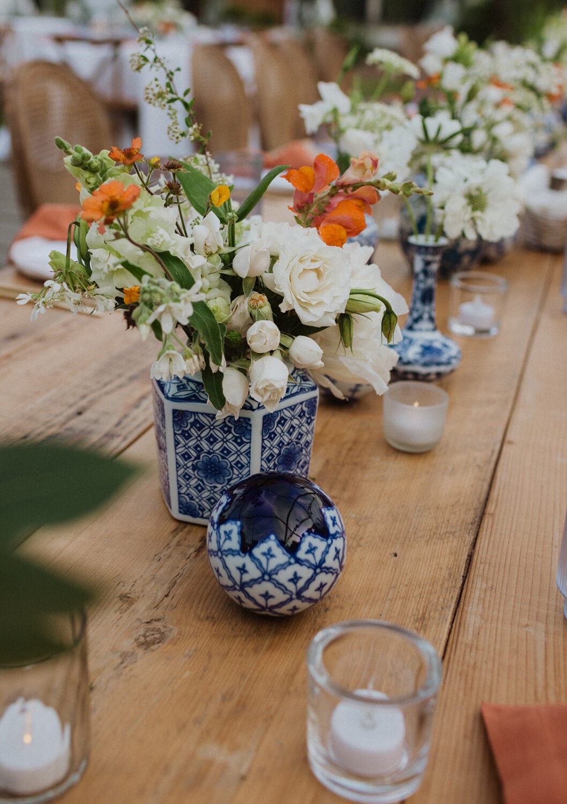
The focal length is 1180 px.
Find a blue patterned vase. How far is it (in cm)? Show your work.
Pixel: (226, 441)
Edges: (158, 461), (314, 416)
Apparent size = sqrt((314 - 158)**2 + (461 - 416)**2) = 162 px
True size ~ 10.6 cm
Depth = focal length * true size / apparent size = 1180 * 10.6 / 162 = 77.2 cm
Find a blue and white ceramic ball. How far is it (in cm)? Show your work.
Pixel: (276, 543)
Edges: (252, 477), (300, 610)
Apparent size = sqrt((300 - 252)**2 + (610 - 477)**2) = 141 px
True size ~ 8.3 cm
Depth = focal length * true size / apparent size = 1180 * 8.3 / 141 = 69.5 cm
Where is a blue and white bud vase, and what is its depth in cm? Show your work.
Pixel: (422, 320)
Edges: (424, 379), (425, 236)
Apparent size = sqrt((425 - 424)**2 + (379 - 236)**2) = 143 px
True size ~ 12.3 cm
Depth = focal length * true size / apparent size = 1180 * 12.3 / 143 = 101.5 cm
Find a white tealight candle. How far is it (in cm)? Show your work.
Pixel: (367, 736)
Edges: (348, 700), (387, 773)
Apparent size = sqrt((387 - 348)**2 + (773 - 700)**2) = 83 px
True size ~ 4.2 cm
Depth = focal length * true size / apparent size = 1180 * 4.2 / 83 = 59.7 cm
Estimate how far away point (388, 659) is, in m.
0.622
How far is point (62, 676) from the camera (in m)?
0.580
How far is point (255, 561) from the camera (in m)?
0.680
